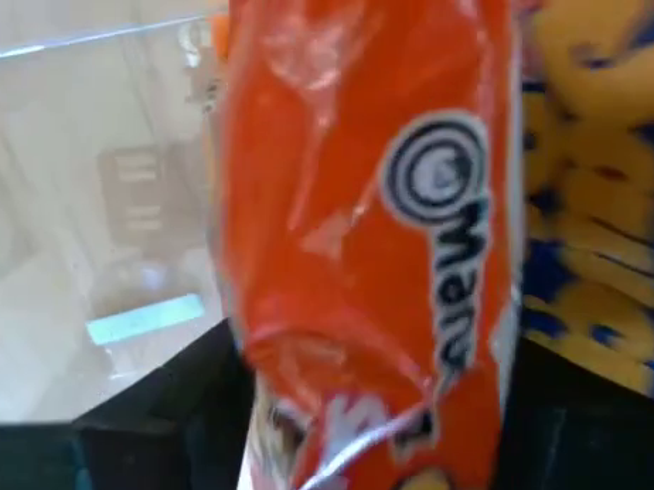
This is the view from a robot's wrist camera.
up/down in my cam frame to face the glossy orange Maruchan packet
Head up to aim at the glossy orange Maruchan packet.
